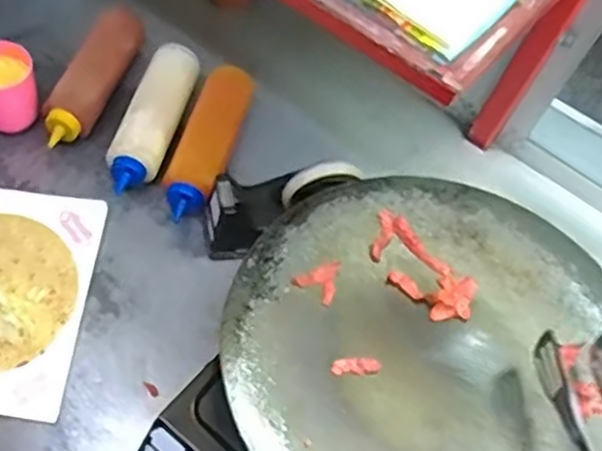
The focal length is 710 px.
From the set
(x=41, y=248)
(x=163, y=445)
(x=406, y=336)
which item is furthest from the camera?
(x=41, y=248)

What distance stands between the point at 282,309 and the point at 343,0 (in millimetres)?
262

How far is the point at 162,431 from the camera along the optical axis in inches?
21.70

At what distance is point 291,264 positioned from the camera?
60.1 centimetres

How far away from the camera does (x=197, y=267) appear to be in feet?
2.509

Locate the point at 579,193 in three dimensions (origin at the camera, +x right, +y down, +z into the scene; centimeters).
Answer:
(32.5, -3.5, 92.8)

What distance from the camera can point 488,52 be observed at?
62.0cm

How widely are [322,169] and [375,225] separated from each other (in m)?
0.114

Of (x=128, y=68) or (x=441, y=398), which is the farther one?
(x=128, y=68)

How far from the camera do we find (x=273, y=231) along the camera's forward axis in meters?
0.610

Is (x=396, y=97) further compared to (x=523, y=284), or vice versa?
(x=396, y=97)

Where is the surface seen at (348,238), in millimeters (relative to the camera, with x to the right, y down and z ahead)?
(38, 12, 629)

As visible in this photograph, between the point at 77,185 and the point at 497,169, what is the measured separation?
514 millimetres

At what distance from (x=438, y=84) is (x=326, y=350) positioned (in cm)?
22.7

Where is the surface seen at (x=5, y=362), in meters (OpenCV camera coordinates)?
(-0.287, 0.133, 0.650)

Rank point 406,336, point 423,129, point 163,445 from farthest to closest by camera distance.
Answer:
point 423,129 → point 406,336 → point 163,445

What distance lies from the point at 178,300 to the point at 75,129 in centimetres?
23.3

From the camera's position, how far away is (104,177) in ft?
2.616

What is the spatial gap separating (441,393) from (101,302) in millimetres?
344

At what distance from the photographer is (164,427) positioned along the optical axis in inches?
21.61

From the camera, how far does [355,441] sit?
0.542m

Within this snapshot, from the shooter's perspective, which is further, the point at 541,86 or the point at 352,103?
the point at 352,103

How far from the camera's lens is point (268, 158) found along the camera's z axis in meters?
0.990
